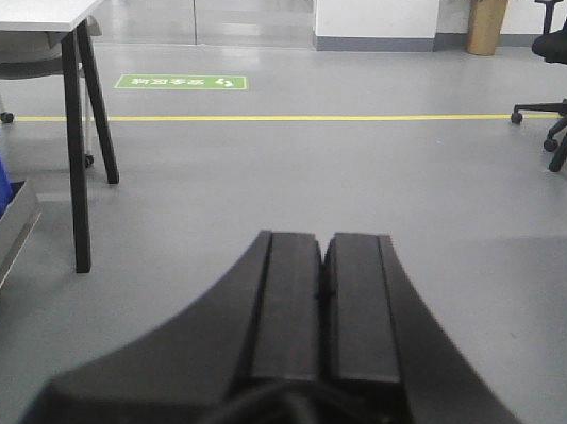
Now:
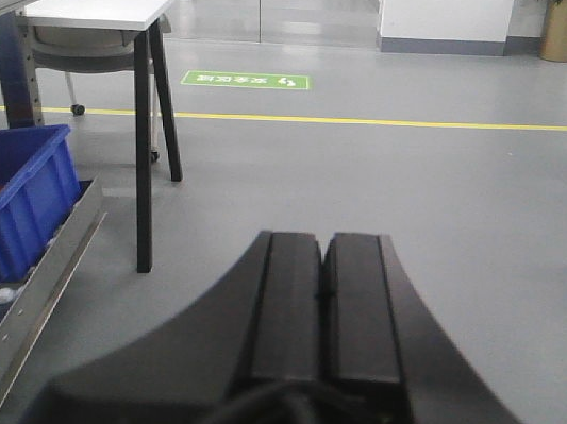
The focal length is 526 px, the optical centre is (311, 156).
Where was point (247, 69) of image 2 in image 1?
[183, 71]
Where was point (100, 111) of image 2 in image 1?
[30, 118]
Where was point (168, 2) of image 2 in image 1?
[95, 3]
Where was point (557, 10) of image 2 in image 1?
[480, 6]
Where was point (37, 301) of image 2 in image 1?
out of view
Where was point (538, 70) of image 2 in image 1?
[465, 64]
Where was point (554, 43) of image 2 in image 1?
[479, 37]
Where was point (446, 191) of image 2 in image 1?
[381, 179]
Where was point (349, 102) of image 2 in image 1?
[287, 100]
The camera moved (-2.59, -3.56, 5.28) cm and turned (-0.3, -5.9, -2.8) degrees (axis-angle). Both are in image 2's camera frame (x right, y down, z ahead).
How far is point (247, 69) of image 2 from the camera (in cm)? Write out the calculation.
Same point in image 1: (183, 71)
Lens distortion: small
With the camera's turn undone = (183, 71) rotated by (0.3, 5.9, 2.8) degrees = (243, 65)
Disparity in x = 243 − 247 = -4 px, too small to triangulate
Estimated depth ≈ 344.7 cm
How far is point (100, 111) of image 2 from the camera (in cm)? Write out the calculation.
Same point in image 1: (30, 118)
Lens distortion: small
With the camera's turn undone = (30, 118) rotated by (0.3, 5.9, 2.8) degrees = (98, 105)
Disparity in y = 105 − 111 = -6 px, too small to triangulate
Estimated depth ≈ 268.7 cm
